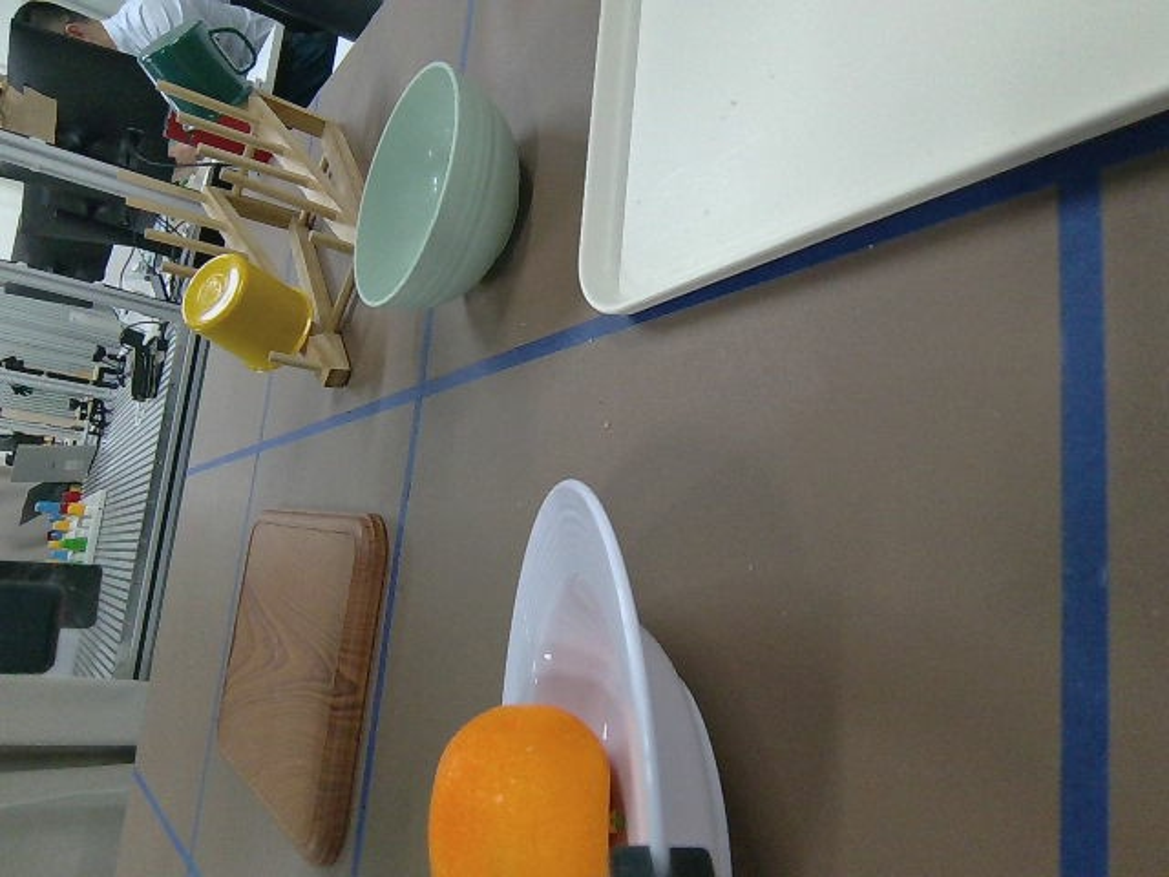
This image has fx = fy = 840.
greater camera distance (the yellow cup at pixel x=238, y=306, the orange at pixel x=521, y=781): yellow cup
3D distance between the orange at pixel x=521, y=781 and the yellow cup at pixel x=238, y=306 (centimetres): 47.8
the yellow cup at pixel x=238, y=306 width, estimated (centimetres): 6.5
